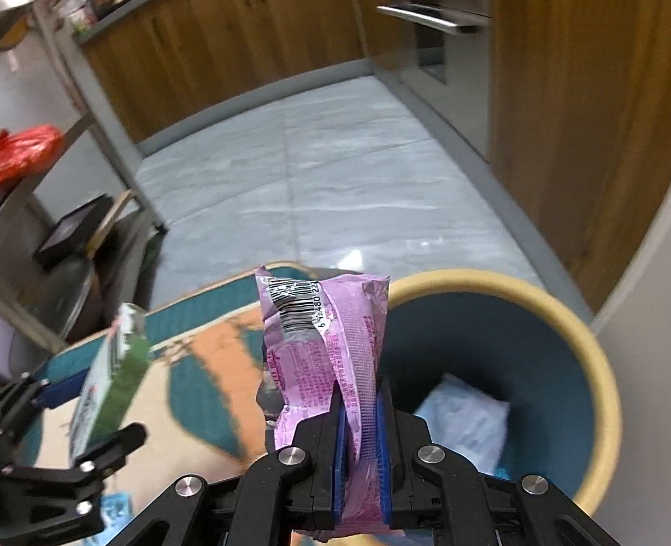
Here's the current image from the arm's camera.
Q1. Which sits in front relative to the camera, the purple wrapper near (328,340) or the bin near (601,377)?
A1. The purple wrapper sits closer.

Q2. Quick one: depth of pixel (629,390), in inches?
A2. Close to 7.7 inches.

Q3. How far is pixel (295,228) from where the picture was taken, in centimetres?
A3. Around 78.1 centimetres.

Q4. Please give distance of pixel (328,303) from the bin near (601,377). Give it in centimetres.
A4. About 23.0 centimetres.

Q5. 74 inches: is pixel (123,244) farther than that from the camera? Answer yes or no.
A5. no

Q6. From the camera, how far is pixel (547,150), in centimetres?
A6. That's 39.6 centimetres.

